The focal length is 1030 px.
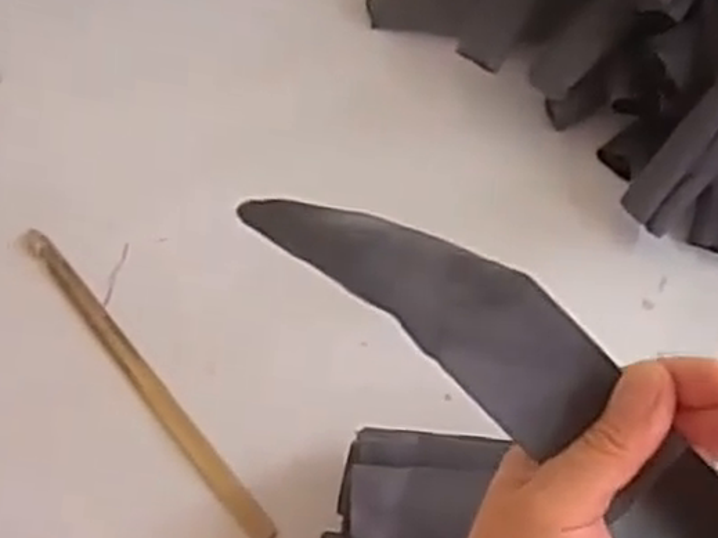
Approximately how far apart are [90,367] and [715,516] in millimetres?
423

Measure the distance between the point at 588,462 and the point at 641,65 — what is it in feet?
1.285

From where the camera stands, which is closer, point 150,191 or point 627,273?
point 627,273

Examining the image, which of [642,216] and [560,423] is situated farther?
[642,216]

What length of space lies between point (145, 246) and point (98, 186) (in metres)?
0.062

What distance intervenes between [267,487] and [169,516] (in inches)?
2.27

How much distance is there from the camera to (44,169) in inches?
28.67

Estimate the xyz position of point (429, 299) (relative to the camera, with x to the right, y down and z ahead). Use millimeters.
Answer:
(24, 11, 356)

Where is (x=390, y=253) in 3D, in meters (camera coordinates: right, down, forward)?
(0.011, -0.005, 0.364)

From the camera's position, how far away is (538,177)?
68.3cm

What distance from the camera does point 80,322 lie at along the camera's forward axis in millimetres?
659

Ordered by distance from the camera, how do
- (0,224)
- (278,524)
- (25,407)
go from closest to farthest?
1. (278,524)
2. (25,407)
3. (0,224)

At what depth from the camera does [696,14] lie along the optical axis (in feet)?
2.075

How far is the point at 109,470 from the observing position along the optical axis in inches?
23.68

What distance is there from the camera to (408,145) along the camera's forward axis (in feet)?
2.258

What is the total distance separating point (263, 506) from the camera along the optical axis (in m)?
0.577

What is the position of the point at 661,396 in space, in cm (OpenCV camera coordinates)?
(9.7, 4.1, 32.5)

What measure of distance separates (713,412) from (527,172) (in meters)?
0.381

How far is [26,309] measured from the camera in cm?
66.6

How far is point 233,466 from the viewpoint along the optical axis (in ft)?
1.941

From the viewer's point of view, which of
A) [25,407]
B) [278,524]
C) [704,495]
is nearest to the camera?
[704,495]

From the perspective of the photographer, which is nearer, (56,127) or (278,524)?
(278,524)

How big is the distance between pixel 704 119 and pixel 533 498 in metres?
0.374
